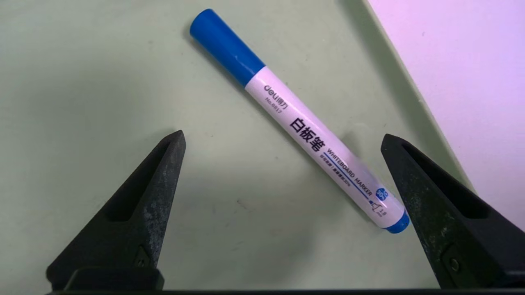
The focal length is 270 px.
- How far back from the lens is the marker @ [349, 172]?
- Roughly 12.8 centimeters.
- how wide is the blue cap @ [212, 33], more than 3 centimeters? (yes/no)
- no
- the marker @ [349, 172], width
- 1.5 centimeters or so.
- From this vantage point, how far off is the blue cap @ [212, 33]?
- Estimated at 12.3 centimeters.
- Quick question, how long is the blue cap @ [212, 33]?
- I'd put the blue cap @ [212, 33] at 3.8 centimeters.
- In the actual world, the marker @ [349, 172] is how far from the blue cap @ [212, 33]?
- 9.3 centimeters or so.
